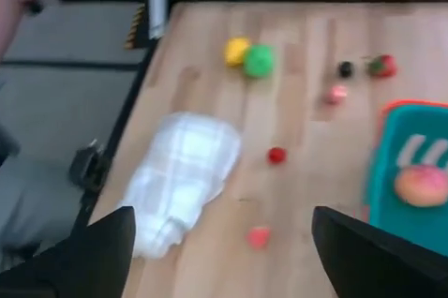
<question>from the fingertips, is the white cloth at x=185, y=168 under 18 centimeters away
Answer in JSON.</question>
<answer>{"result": false}</answer>
